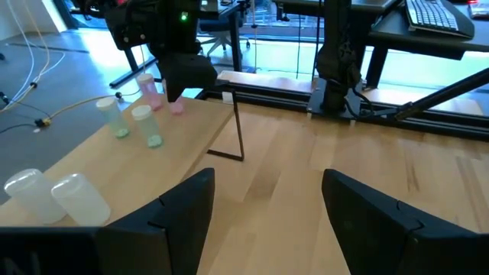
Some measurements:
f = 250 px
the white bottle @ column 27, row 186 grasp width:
3.8 centimetres
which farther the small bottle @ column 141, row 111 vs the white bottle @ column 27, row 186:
The small bottle
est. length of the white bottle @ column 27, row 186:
6.7 centimetres
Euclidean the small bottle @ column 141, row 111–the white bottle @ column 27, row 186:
14.6 centimetres
